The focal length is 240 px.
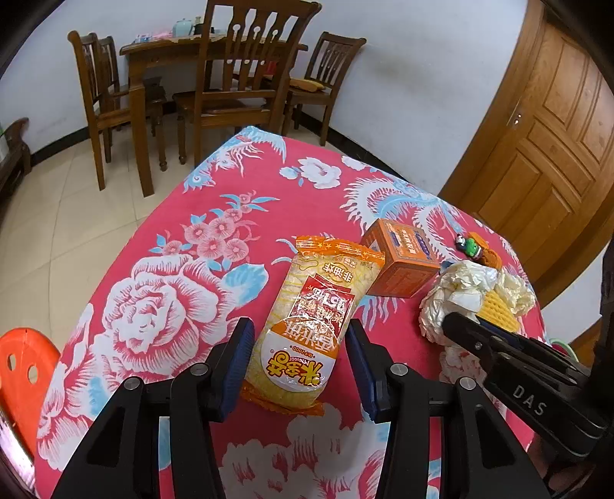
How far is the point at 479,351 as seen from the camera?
4.25 inches

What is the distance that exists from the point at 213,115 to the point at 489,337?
3.240 ft

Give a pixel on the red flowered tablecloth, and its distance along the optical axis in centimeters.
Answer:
(192, 215), 19.3 centimeters

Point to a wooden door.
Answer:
(549, 154)

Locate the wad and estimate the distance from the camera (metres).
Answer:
[457, 292], 0.142 metres

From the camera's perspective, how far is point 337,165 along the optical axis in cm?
31.4

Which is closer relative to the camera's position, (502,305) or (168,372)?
(168,372)

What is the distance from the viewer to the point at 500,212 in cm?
111.1

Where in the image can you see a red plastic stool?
(23, 380)

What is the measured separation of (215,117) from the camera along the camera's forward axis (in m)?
0.746

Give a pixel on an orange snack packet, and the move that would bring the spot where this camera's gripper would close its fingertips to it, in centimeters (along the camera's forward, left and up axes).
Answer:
(307, 326), offset (-2.4, -0.3, 0.5)

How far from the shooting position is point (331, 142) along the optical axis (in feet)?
5.669

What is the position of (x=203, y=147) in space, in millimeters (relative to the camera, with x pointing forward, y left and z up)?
(1305, 632, 744)

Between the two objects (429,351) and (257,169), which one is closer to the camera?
(429,351)

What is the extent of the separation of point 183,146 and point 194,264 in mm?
1283

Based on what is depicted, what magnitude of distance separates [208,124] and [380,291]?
0.908 meters

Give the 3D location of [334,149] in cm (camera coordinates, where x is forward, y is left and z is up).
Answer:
(166.6, -25.1, 86.7)

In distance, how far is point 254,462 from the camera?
0.095 meters

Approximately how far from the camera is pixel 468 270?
14.4 centimetres

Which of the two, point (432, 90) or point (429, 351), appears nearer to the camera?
point (429, 351)

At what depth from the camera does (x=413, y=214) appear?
11.28 inches

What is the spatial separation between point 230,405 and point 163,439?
0.073 m
